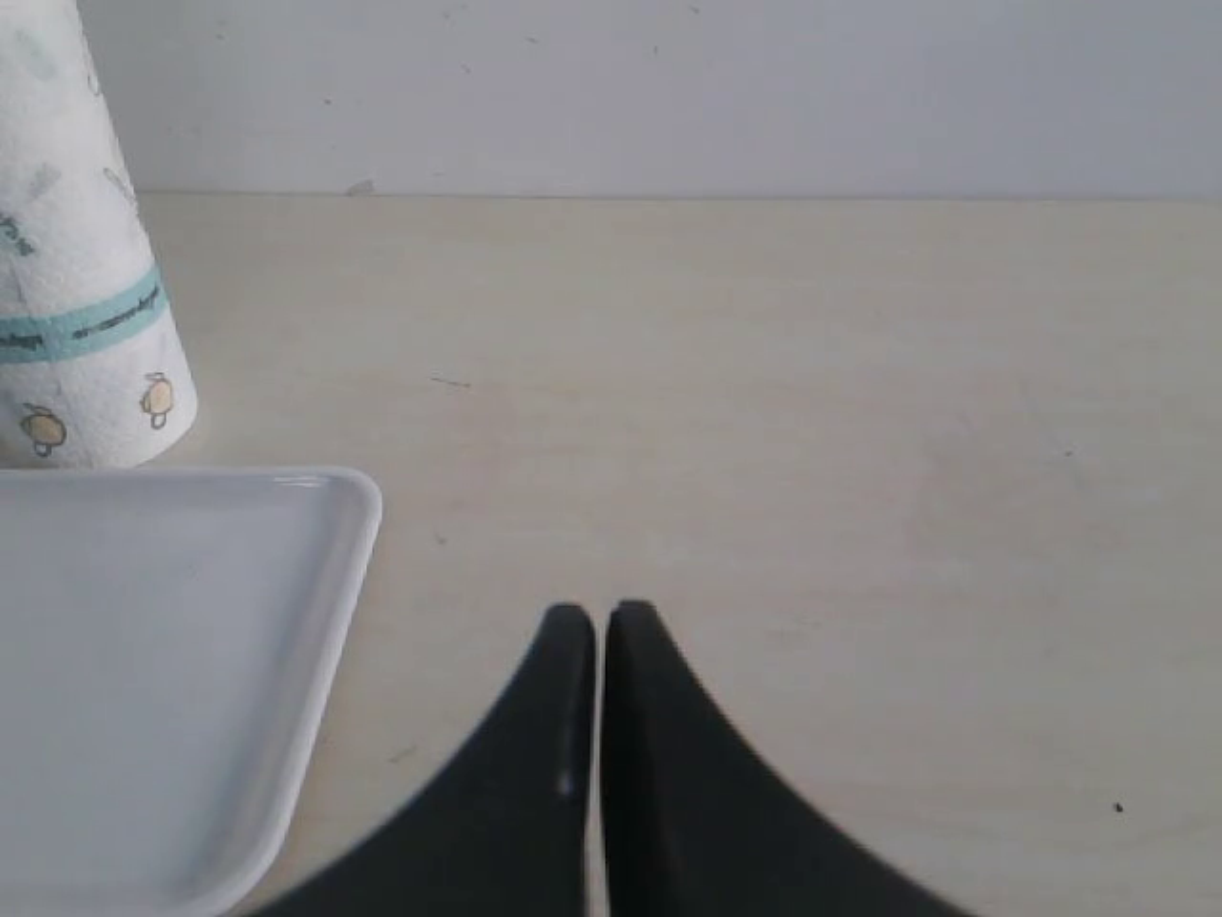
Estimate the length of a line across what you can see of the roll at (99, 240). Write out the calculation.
Actual size ≈ 16.2 cm
Opposite edges: (99, 79), (99, 467)
Size in the image = 467 - 79 = 388 px
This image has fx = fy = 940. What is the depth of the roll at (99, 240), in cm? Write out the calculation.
Depth = focal length * actual size / size in the image = 940 * 16.2 / 388 = 39.2 cm
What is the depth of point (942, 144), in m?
0.62
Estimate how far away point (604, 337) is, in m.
0.51
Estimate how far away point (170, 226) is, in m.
0.64
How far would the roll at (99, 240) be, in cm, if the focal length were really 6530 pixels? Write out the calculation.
Depth = focal length * actual size / size in the image = 6530 * 16.2 / 388 = 272.6 cm
